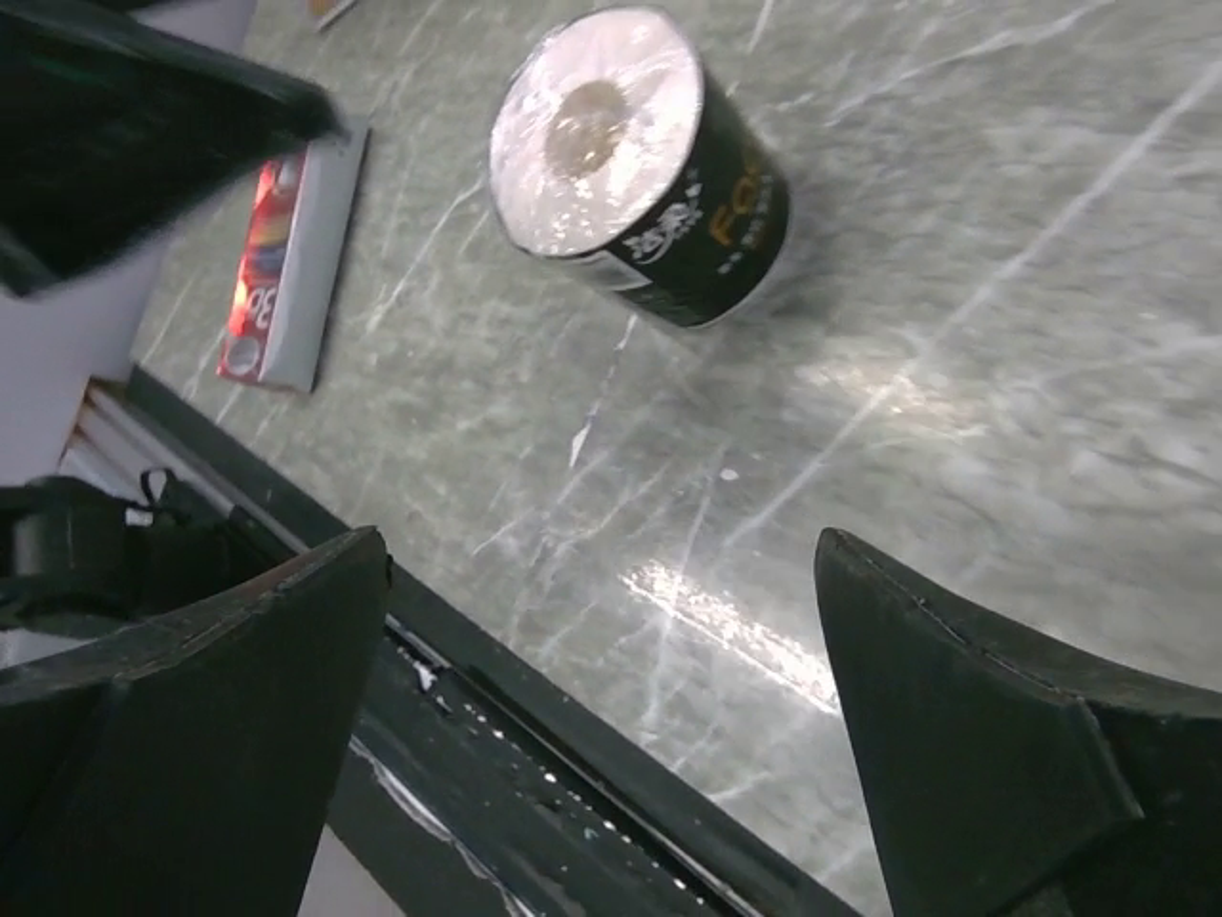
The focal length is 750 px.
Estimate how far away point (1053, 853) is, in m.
0.067
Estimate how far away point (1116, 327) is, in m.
0.275
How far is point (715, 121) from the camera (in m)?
0.271
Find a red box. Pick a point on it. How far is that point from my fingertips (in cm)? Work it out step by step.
Where the fingertips would meet: pixel (598, 548), depth ≈ 14.9 cm
Red box: pixel (287, 260), depth ≈ 49.1 cm
Forward = object depth - fingertip depth = 49.1 - 14.9 = 34.2 cm
Right of the fingertips ≈ -21.7 cm
Down from the fingertips ≈ -14.6 cm
Straight-line distance = √(forward² + right² + down²) = √(34.2² + (-21.7)² + (-14.6)²) = 43.1 cm
